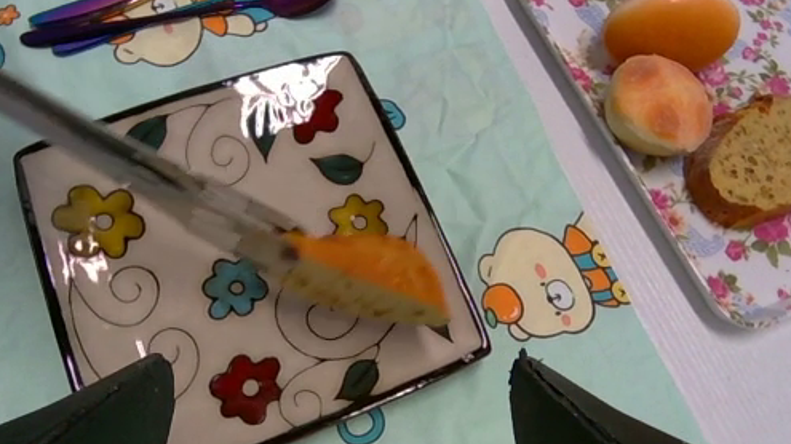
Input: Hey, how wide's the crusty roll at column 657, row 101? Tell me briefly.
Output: About 64 millimeters.
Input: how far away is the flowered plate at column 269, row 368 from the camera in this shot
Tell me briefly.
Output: I'd say 334 millimeters.
